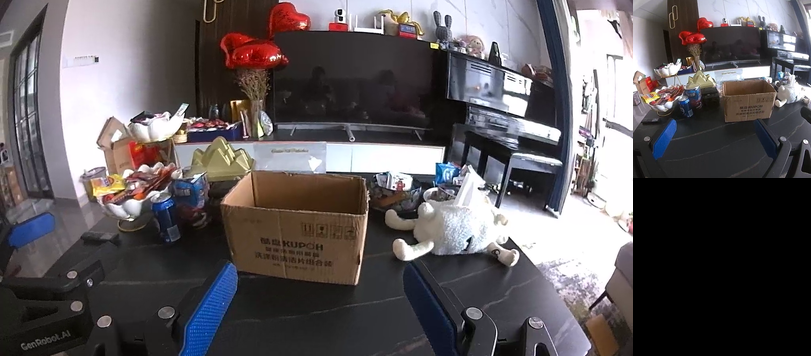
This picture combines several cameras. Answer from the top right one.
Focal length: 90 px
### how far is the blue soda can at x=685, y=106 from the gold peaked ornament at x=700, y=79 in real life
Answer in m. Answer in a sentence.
A straight line from the gold peaked ornament at x=700, y=79 to the blue soda can at x=685, y=106 would be 0.233 m long.

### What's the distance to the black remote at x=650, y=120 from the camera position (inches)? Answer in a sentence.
In camera coordinates, the black remote at x=650, y=120 has a depth of 16.7 in.

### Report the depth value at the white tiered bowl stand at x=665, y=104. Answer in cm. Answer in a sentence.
The distance from the camera to the white tiered bowl stand at x=665, y=104 is 41.1 cm.

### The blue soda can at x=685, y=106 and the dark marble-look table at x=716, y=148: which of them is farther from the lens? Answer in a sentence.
In this photo, of the blue soda can at x=685, y=106 and the dark marble-look table at x=716, y=148, the more distant one is the blue soda can.

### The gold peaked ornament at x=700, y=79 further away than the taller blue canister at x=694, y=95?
yes

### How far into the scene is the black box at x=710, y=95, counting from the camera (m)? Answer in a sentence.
The black box at x=710, y=95 has a depth from the camera of 0.552 m.

